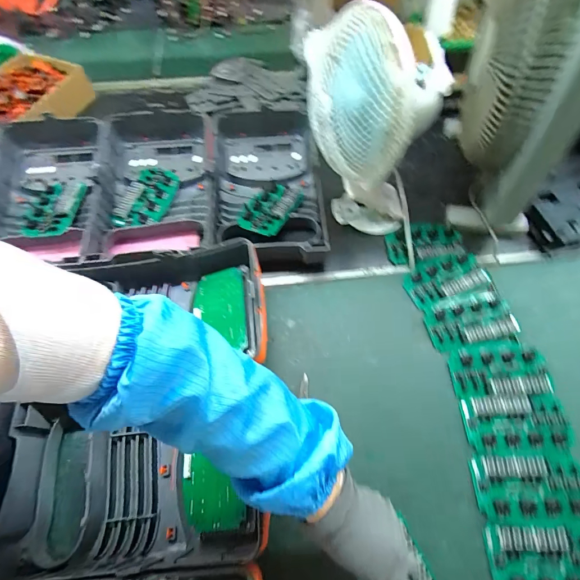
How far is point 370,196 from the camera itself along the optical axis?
638mm

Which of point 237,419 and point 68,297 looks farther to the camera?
point 237,419

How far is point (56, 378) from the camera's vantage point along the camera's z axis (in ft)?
0.626

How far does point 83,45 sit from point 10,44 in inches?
7.09

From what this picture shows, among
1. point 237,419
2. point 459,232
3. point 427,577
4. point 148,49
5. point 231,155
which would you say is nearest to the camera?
point 237,419

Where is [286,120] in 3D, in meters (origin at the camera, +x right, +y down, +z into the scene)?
(-0.004, -0.338, 0.703)

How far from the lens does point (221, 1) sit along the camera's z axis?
1.066 metres

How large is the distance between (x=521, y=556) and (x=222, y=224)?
0.655 meters

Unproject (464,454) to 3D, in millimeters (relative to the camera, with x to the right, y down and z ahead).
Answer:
(240, 226, 429)

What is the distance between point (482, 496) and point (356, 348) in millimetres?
259

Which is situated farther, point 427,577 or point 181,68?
point 181,68

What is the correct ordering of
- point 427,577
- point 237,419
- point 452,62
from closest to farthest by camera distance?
point 237,419 → point 427,577 → point 452,62

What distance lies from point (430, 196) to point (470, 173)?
0.286ft

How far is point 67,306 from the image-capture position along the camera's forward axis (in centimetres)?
20.6

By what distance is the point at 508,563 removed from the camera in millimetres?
360

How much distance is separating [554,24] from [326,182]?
39.6 centimetres

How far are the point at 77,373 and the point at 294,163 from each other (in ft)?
2.044

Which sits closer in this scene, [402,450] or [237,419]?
[237,419]

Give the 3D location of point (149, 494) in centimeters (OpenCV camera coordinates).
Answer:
(-18.4, 26.9, 42.8)

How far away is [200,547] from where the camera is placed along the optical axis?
1.235ft

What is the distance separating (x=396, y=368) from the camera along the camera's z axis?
0.510 metres

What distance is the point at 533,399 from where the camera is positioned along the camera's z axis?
0.453m

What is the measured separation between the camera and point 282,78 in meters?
0.942
